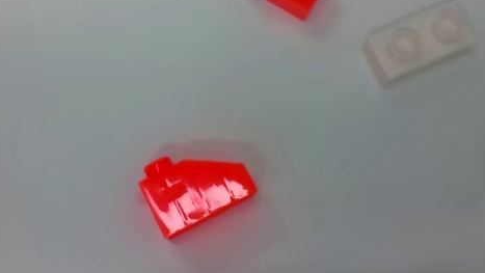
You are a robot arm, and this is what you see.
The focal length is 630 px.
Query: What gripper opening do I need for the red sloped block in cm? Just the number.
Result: 1.9
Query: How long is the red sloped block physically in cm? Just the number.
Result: 3.0
